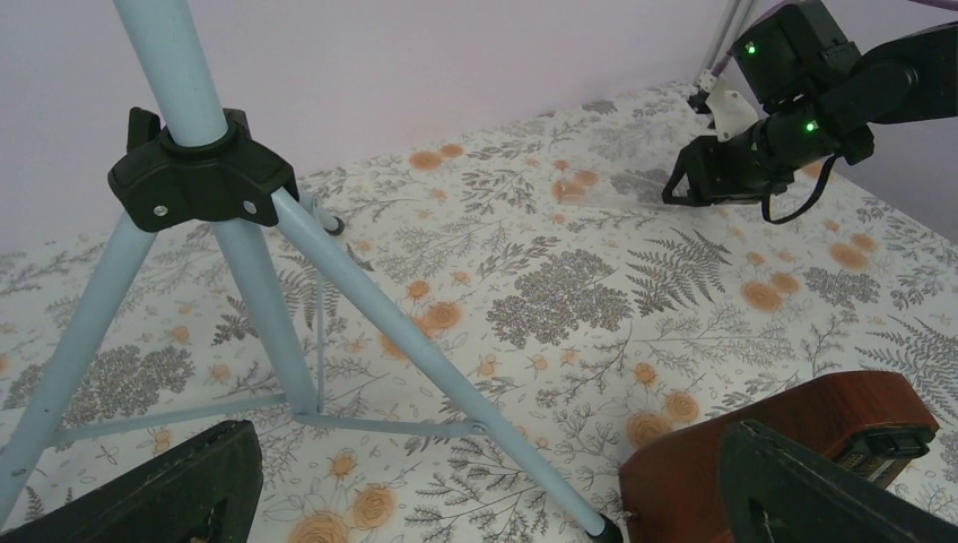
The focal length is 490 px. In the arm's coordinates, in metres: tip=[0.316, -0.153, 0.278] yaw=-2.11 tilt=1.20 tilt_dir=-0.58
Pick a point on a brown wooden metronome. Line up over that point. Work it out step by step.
Brown wooden metronome: pixel (856, 415)
Spot straight below the gripper: below the image
Offset right in the image ~ 0.150 m
Offset up in the image ~ 0.049 m
Image right, in the arm's axes = (cos(yaw), sin(yaw)) = (cos(-2.11), sin(-2.11)) = (-0.513, -0.858)
Image up, in the arm's axes = (-sin(yaw), cos(yaw)) = (0.858, -0.513)
Move = offset right * image right + offset up * image up = 0.150 * (-0.513, -0.858) + 0.049 * (0.858, -0.513) = (-0.035, -0.154) m
Goal = tip + move = (0.316, -0.153) + (-0.035, -0.154) = (0.281, -0.307) m
Distance to move = sqrt((-0.035)**2 + (-0.154)**2) = 0.158 m
Lined up already (within 0.02 m)? 0.158 >= 0.02, so no
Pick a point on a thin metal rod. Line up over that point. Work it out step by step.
Thin metal rod: pixel (131, 242)
Spot straight below the gripper: below the image
Offset right in the image ~ -0.132 m
Offset up in the image ~ 0.094 m
Image right, in the arm's axes = (cos(yaw), sin(yaw)) = (cos(-2.11), sin(-2.11)) = (-0.513, -0.858)
Image up, in the arm's axes = (-sin(yaw), cos(yaw)) = (0.858, -0.513)
Move = offset right * image right + offset up * image up = -0.132 * (-0.513, -0.858) + 0.094 * (0.858, -0.513) = (0.148, 0.065) m
Goal = tip + move = (0.316, -0.153) + (0.148, 0.065) = (0.464, -0.088) m
Distance to move = sqrt(0.148**2 + 0.065**2) = 0.162 m
Lined up already (within 0.02 m)? 0.162 >= 0.02, so no
